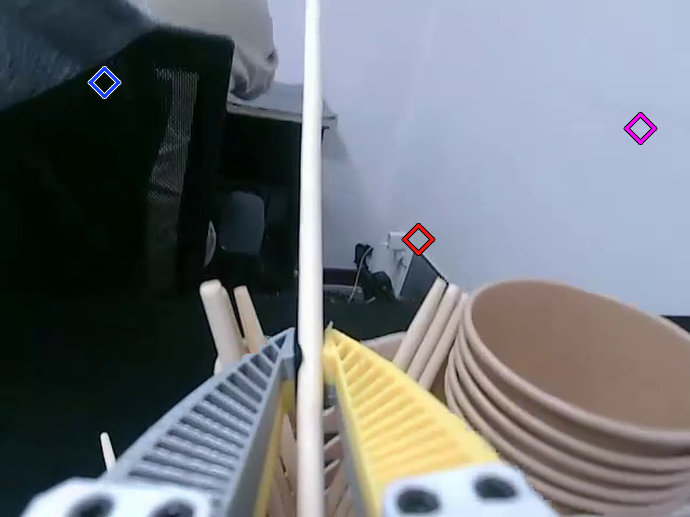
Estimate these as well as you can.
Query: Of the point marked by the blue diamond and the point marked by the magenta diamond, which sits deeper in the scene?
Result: The point marked by the magenta diamond is farther.
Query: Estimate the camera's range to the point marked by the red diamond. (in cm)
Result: 140.1 cm or so.
